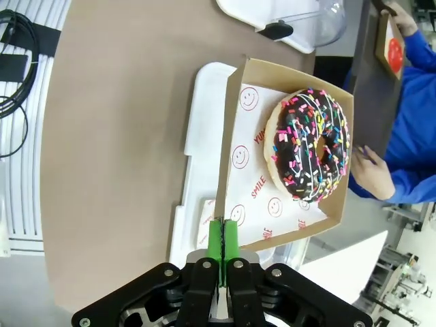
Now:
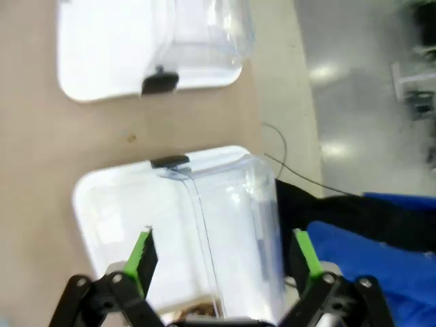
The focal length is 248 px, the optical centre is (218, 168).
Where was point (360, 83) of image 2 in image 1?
hidden
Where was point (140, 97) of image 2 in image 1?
[256, 32]
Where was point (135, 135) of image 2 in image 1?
[246, 54]
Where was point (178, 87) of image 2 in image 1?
[281, 40]
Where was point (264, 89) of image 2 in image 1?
hidden
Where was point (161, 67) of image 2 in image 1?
[286, 22]
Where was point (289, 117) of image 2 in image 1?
hidden
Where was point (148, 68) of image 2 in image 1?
[267, 18]
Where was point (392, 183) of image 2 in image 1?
[347, 203]
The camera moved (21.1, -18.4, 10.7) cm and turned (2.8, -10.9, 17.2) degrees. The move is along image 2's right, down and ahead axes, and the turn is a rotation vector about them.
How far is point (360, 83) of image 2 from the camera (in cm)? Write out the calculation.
In image 1: hidden, so can't triangulate
Depth ≈ 195.2 cm
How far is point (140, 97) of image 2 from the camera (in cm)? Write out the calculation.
In image 1: (256, 32)
Lens distortion: too large to triangulate
Depth ≈ 37.4 cm
